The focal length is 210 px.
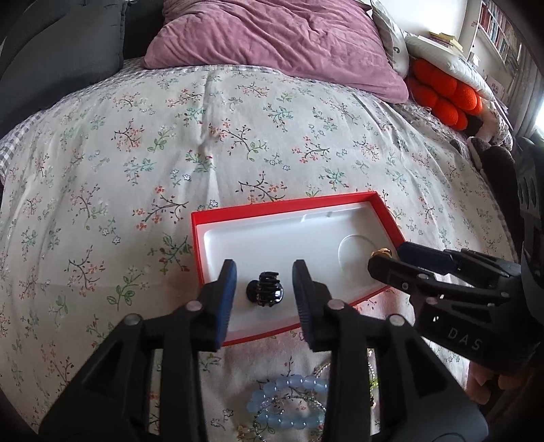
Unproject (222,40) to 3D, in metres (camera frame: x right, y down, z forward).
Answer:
(-0.097, -0.412, 0.364)

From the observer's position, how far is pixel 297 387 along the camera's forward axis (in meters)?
0.124

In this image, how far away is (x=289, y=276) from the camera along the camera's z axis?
149 mm

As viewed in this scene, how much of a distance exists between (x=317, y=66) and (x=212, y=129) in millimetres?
383

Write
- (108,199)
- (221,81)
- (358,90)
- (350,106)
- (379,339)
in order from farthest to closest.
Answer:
1. (358,90)
2. (350,106)
3. (221,81)
4. (108,199)
5. (379,339)

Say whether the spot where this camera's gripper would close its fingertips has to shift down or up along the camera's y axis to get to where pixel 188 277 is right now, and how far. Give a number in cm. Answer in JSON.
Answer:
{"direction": "down", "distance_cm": 2.0}

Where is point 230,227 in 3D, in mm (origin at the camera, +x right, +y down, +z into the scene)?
(-25, 11, 157)

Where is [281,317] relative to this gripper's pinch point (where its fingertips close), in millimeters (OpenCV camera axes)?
(12, 34, -3)

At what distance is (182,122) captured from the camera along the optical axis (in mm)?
253

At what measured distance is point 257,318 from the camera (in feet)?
0.410

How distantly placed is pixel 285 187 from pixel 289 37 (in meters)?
0.456

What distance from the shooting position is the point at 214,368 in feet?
0.413

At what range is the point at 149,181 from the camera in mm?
209

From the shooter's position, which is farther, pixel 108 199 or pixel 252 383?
pixel 108 199

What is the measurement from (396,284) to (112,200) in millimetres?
272

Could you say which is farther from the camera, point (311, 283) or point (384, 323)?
point (311, 283)

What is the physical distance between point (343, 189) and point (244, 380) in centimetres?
23.4

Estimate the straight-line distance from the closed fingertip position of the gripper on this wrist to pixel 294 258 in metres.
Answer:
0.037

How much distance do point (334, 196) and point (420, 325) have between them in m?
0.128

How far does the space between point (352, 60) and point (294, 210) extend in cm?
56.5

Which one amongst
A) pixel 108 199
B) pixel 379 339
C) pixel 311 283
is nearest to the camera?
pixel 379 339

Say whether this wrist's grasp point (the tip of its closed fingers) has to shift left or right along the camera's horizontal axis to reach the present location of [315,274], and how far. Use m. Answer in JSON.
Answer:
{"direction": "right", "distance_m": 0.041}

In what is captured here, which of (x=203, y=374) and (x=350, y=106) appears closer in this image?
(x=203, y=374)

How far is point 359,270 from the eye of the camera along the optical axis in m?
0.160

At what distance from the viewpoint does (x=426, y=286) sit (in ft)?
0.276

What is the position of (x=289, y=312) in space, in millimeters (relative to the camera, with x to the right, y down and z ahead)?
(18, 67, 131)

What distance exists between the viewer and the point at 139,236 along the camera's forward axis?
0.174 meters
